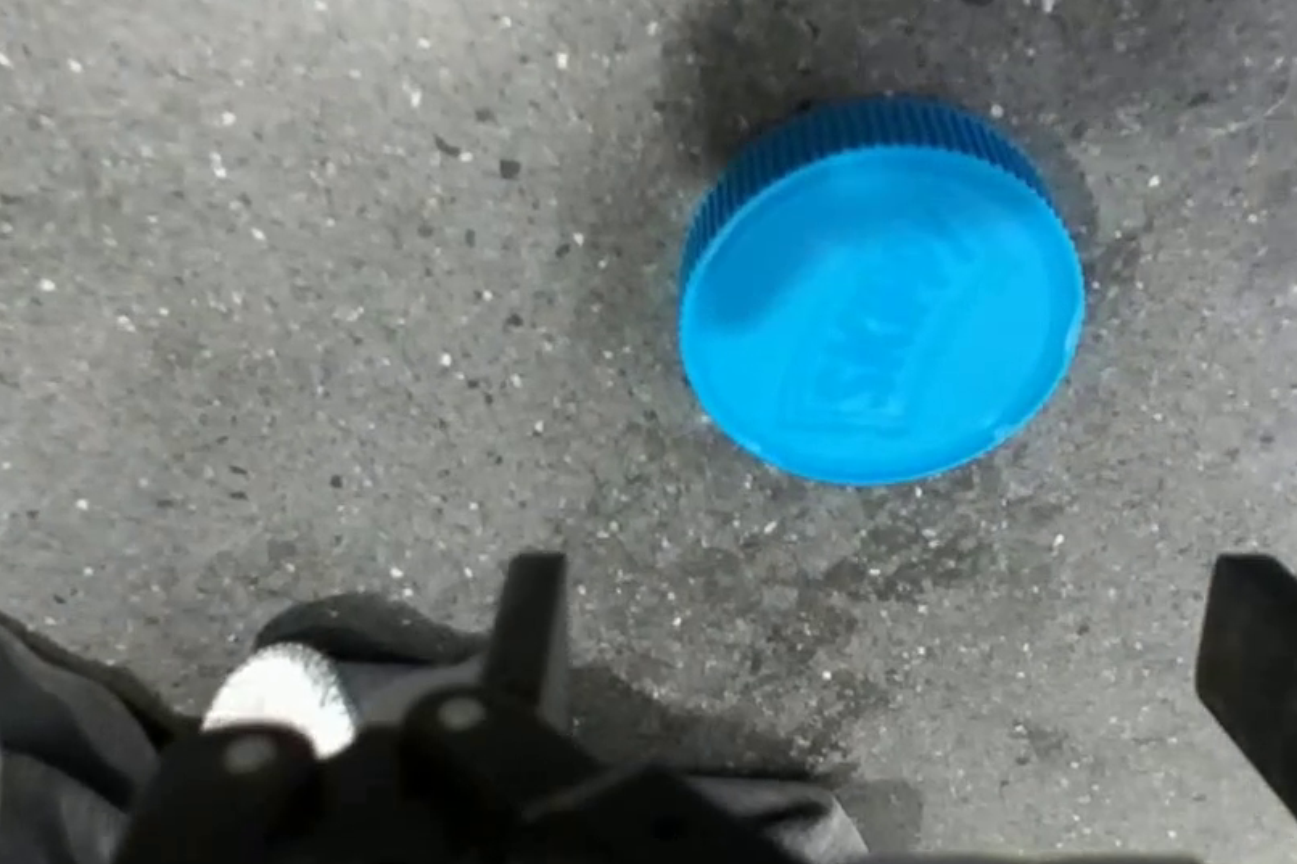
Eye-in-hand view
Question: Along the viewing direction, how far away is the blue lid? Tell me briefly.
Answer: Maybe 20.9 cm.

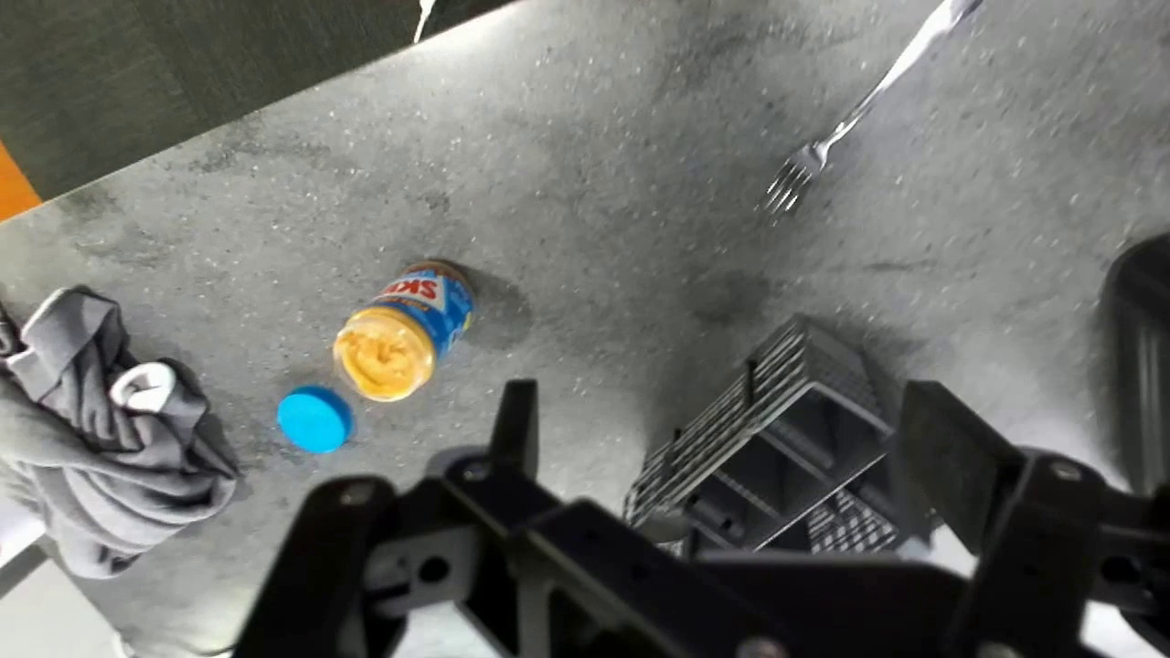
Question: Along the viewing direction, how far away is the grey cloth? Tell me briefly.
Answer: Maybe 65.8 cm.

